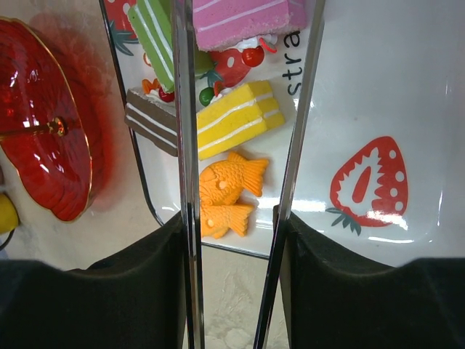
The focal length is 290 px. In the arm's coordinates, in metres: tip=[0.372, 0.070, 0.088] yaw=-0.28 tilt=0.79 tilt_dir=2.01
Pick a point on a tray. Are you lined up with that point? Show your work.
Tray: pixel (388, 91)
Where the gripper would land if it went straight down: (287, 174)
Error right in the picture ≈ 0.056 m
Error up in the picture ≈ 0.058 m
Picture right, in the arm's axes = (cos(yaw), sin(yaw)) = (cos(-0.28), sin(-0.28)) = (0.961, -0.276)
Picture up, in the arm's axes = (-sin(yaw), cos(yaw)) = (0.276, 0.961)
Move = error right × picture right + error up × picture up = 0.056 × (0.961, -0.276) + 0.058 × (0.276, 0.961) = (0.070, 0.040) m
New position = tip + move = (0.372, 0.070) + (0.070, 0.040) = (0.442, 0.110) m
Distance to move = √(0.070² + 0.040²) = 0.081 m
Lined up (within 0.02 m)? 0.081 ≥ 0.02, so no
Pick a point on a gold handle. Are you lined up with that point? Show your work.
Gold handle: pixel (54, 127)
Where the gripper would land if it went straight down: (287, 174)
Error right in the picture ≈ -0.311 m
Error up in the picture ≈ 0.009 m
Picture right, in the arm's axes = (cos(yaw), sin(yaw)) = (cos(-0.28), sin(-0.28)) = (0.961, -0.276)
Picture up, in the arm's axes = (-sin(yaw), cos(yaw)) = (0.276, 0.961)
Move = error right × picture right + error up × picture up = -0.311 × (0.961, -0.276) + 0.009 × (0.276, 0.961) = (-0.296, 0.094) m
New position = tip + move = (0.372, 0.070) + (-0.296, 0.094) = (0.076, 0.164) m
Distance to move = √((-0.296)² + 0.094²) = 0.311 m
Lined up (within 0.02 m)? 0.311 ≥ 0.02, so no
